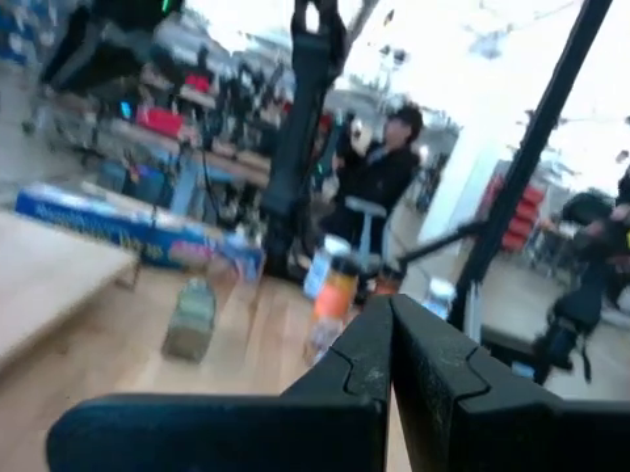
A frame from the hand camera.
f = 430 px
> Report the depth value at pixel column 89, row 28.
40.8 cm
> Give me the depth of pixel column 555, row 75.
70.2 cm
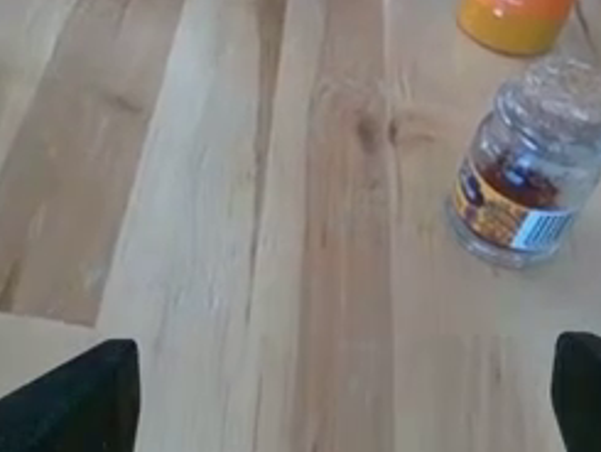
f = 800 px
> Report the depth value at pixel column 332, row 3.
36.0 cm
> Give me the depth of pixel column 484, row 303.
25.7 cm
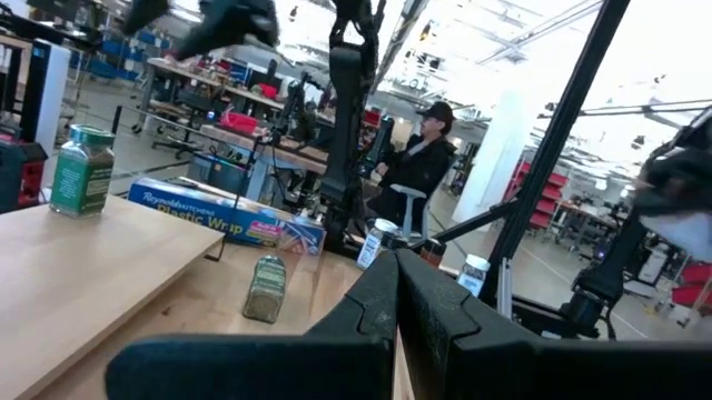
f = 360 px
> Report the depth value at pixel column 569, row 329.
80.3 cm
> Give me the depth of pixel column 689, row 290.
353.8 cm
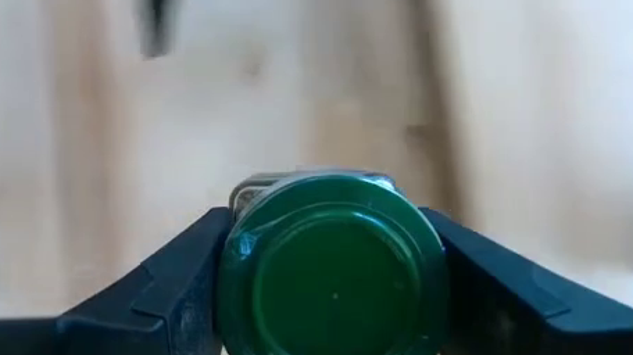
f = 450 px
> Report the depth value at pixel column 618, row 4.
24.4 cm
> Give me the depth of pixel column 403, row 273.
8.2 cm
